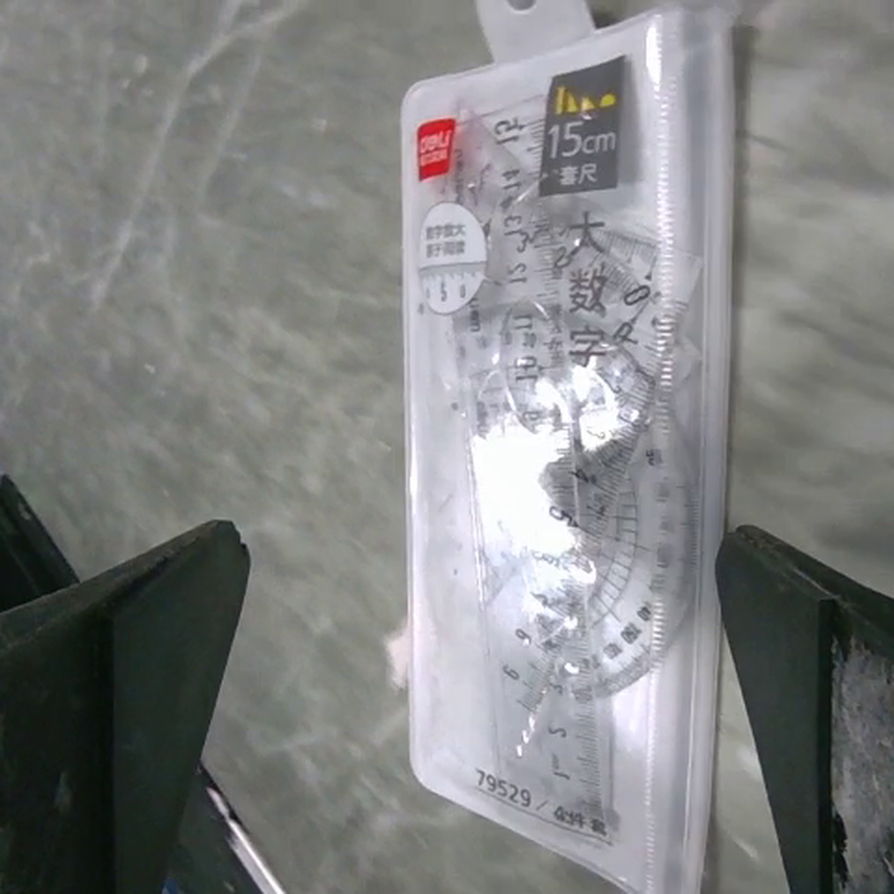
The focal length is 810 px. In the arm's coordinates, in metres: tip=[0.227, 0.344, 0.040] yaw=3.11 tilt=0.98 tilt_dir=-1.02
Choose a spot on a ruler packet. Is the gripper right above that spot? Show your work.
Ruler packet: pixel (576, 431)
Where the gripper would land: (583, 517)
Offset right in the image ≈ -0.002 m
Offset up in the image ≈ 0.019 m
Image right, in the arm's axes = (cos(yaw), sin(yaw)) = (cos(3.11), sin(3.11)) = (-1.000, 0.032)
Image up, in the arm's axes = (-sin(yaw), cos(yaw)) = (-0.032, -1.000)
Move = offset right · image right + offset up · image up = -0.002 · (-1.000, 0.032) + 0.019 · (-0.032, -1.000) = (0.001, -0.019) m
Goal = tip + move = (0.227, 0.344) + (0.001, -0.019) = (0.228, 0.325) m
Length of the move = √(0.001² + (-0.019)²) = 0.019 m
Lined up (within 0.02 m)? 0.019 < 0.02, so yes
